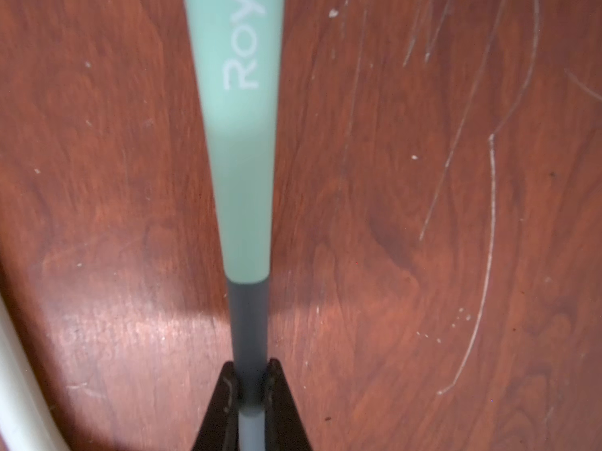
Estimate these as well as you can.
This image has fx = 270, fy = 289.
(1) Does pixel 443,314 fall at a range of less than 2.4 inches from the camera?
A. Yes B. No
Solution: B.
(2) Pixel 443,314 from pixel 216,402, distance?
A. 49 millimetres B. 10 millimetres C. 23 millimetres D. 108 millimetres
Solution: D.
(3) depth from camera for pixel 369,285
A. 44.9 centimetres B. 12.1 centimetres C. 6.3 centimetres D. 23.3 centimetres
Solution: B.
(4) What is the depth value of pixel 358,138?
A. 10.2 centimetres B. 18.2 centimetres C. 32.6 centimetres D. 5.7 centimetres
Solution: A.
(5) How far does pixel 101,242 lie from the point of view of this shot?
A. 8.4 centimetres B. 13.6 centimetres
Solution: A.
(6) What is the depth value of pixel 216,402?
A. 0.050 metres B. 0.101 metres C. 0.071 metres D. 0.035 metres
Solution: C.
